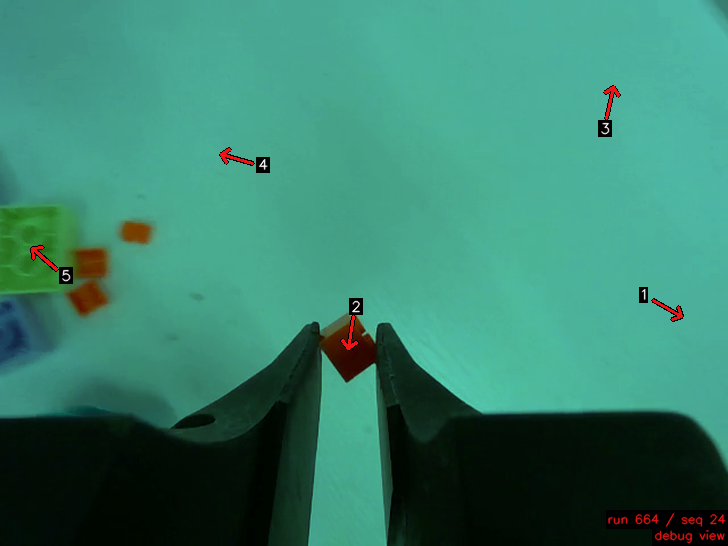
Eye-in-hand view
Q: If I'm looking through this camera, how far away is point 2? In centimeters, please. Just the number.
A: 13.9
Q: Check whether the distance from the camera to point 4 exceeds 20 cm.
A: Yes.
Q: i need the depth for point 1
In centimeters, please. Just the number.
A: 32.8
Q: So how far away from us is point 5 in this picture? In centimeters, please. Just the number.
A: 23.4
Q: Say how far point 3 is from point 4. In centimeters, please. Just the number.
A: 30.6
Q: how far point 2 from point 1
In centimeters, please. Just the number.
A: 30.4
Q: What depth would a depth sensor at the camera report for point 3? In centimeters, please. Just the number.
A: 35.4
